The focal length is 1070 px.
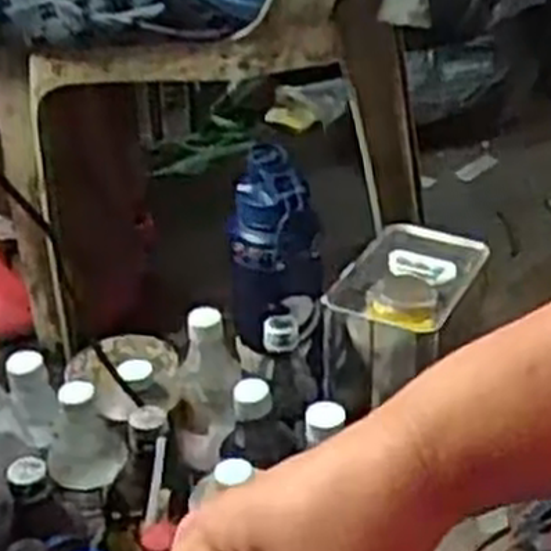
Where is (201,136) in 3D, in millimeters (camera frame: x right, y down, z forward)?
(-114, -218, 1698)

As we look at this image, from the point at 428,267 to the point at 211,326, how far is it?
203mm

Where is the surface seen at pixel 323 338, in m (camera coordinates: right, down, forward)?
(0.045, 0.058, 0.992)

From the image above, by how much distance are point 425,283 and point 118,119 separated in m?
0.702

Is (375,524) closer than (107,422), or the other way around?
(375,524)

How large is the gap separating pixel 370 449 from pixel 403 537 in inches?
1.15

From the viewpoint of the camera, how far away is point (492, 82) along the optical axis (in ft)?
5.356

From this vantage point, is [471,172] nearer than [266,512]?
No

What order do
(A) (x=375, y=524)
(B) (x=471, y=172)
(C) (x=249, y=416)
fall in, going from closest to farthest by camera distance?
(A) (x=375, y=524) < (C) (x=249, y=416) < (B) (x=471, y=172)

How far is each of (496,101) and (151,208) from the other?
1.816 feet

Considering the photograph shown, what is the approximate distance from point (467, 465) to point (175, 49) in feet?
2.339

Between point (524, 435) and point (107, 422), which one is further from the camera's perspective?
point (107, 422)

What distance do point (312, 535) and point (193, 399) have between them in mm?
671

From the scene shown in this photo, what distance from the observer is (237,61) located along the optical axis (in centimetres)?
99.2

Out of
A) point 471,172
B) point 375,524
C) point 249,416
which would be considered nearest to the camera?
point 375,524

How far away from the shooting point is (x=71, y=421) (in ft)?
3.064

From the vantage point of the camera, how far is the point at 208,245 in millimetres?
1678

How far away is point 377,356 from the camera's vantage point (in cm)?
97.2

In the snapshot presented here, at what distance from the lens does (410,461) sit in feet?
1.080

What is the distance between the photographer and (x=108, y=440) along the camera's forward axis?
937 mm

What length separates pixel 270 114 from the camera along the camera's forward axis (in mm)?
1683

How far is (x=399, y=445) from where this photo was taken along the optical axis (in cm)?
33.3

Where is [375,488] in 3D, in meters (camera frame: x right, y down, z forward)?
(0.031, 0.066, 0.328)
